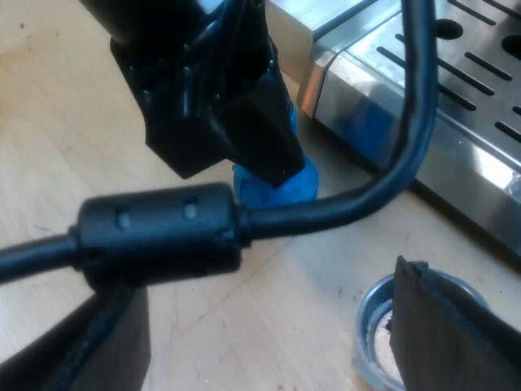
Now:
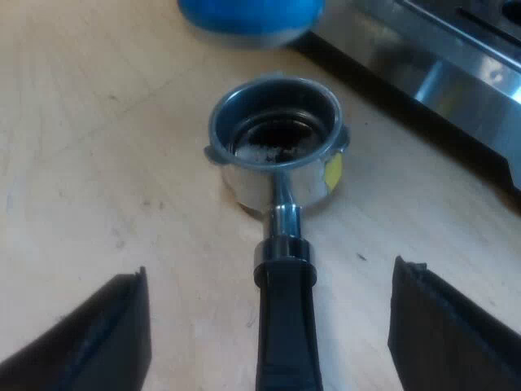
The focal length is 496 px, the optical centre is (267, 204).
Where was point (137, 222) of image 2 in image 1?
out of view
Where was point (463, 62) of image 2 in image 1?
out of view
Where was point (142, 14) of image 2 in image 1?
hidden
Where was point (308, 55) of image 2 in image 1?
[433, 202]
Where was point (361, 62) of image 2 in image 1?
[502, 235]
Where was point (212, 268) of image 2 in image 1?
out of view
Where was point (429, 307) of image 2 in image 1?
on the gripper
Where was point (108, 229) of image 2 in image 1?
out of view
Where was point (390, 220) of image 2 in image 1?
out of view
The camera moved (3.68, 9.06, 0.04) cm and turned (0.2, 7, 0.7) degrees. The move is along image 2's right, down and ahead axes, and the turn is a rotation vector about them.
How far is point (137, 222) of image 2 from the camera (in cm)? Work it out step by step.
Match in image 1: out of view, so can't triangulate
Estimated depth ~ 23.5 cm
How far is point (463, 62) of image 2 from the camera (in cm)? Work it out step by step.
Match in image 1: out of view, so can't triangulate
Estimated depth ~ 23.0 cm
